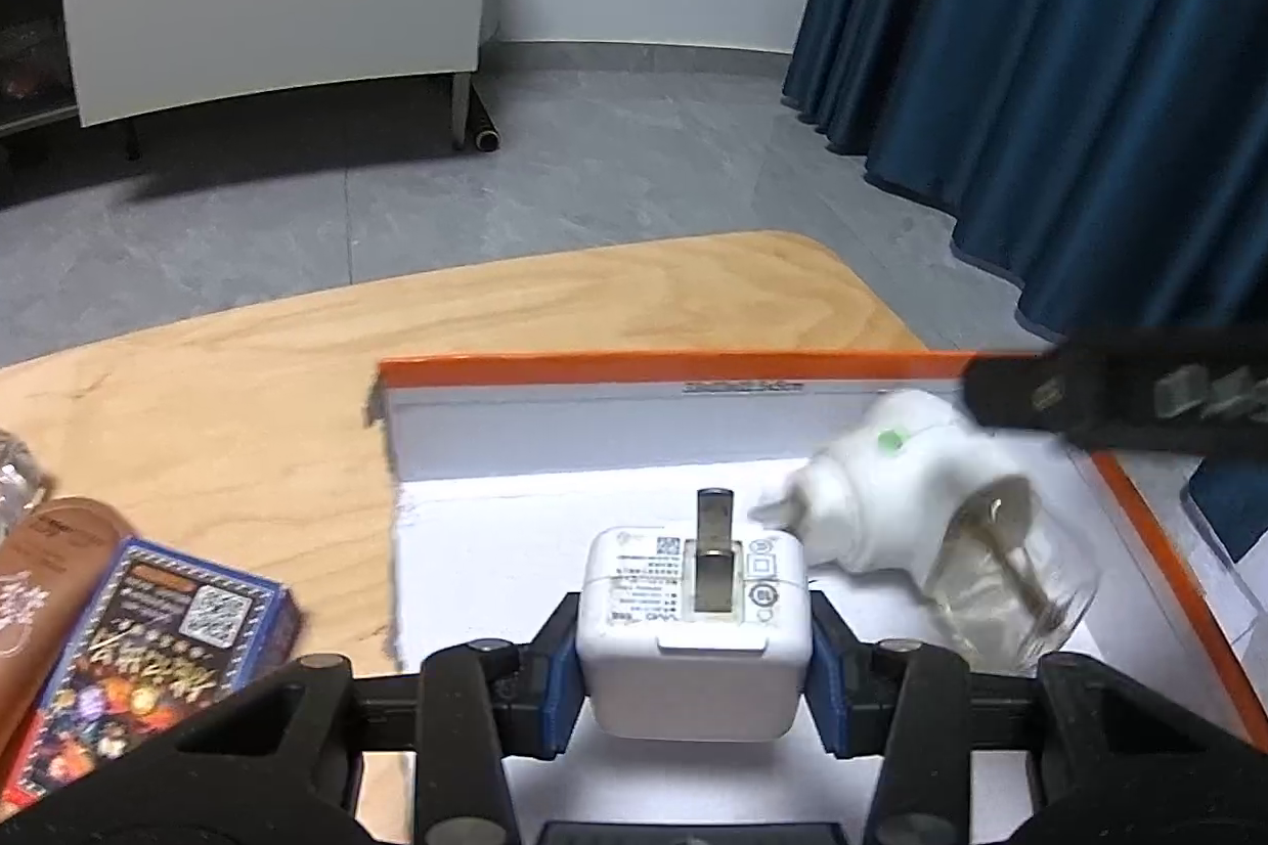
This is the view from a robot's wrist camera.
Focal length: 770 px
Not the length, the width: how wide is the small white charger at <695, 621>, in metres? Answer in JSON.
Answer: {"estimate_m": 0.037}
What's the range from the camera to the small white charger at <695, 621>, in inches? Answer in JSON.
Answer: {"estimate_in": 4.7}
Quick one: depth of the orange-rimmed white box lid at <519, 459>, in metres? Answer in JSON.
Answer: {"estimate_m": 0.231}
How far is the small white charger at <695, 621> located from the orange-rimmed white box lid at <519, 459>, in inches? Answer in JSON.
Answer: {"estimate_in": 5.0}
